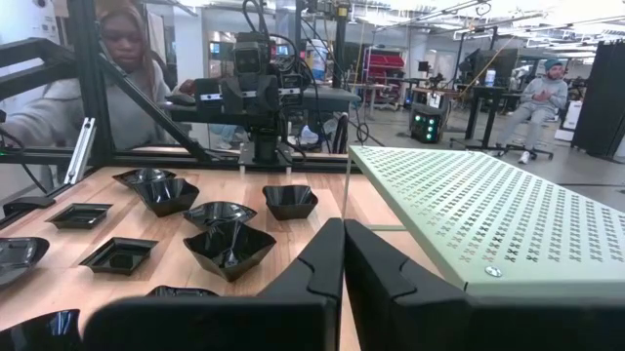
Estimate the camera's range to the spot at pixel x=354, y=49. Give it in centimetres.
about 421.1 centimeters

What's the distance between the spot at pixel x=268, y=219 and the spot at pixel x=31, y=275, in centimetres?
about 29.9 centimeters

Let me know the depth of the spot at pixel x=607, y=278. Give it in centimetres.
about 18.6 centimeters

